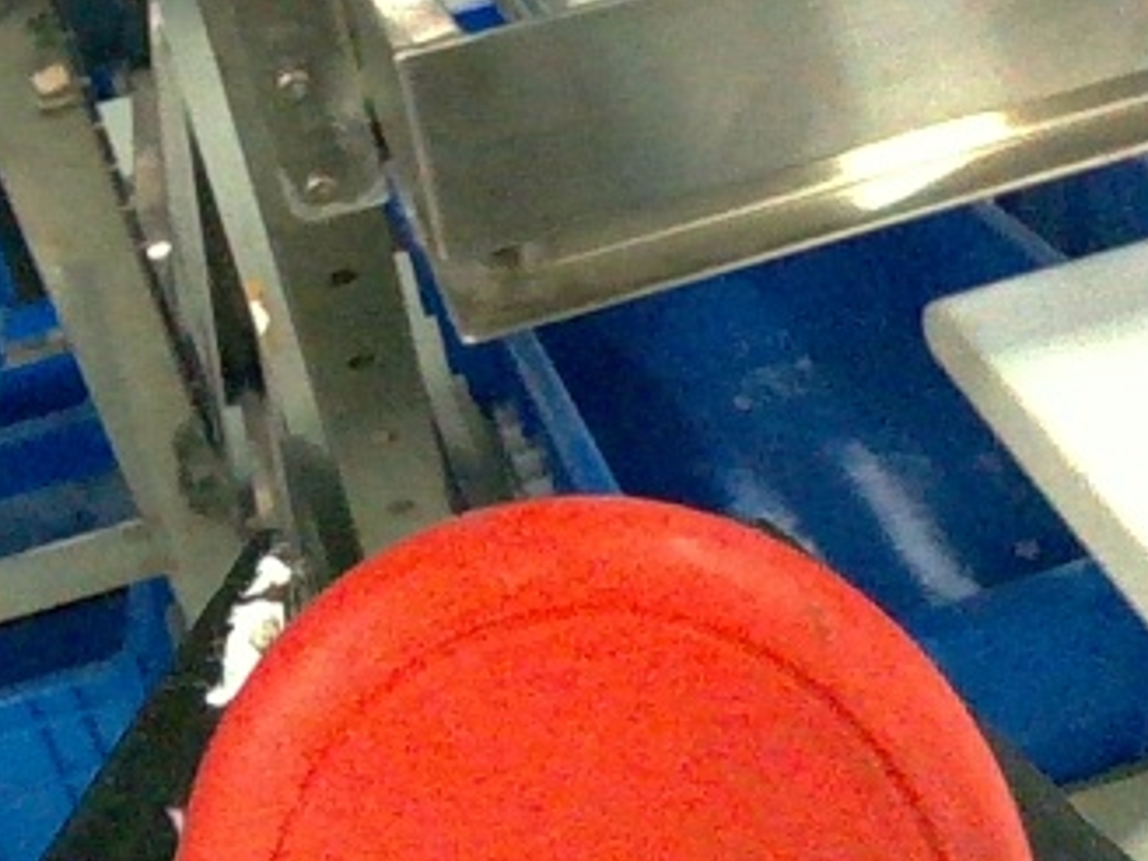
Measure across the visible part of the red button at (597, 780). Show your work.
Real size ~ 3.7 cm
Edge pixels: (197, 780), (1006, 780)
Size in pixels = 1006 - 197 = 809 px
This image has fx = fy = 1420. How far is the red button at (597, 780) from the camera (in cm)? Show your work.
Distance = focal length * real size / size in pixels = 1420 * 3.7 / 809 = 6.5 cm
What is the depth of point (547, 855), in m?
0.066
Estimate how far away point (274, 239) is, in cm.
55.3
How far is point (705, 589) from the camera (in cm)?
6.6
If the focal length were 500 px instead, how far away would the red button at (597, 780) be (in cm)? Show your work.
Distance = focal length * real size / size in pixels = 500 * 3.7 / 809 = 2.3 cm
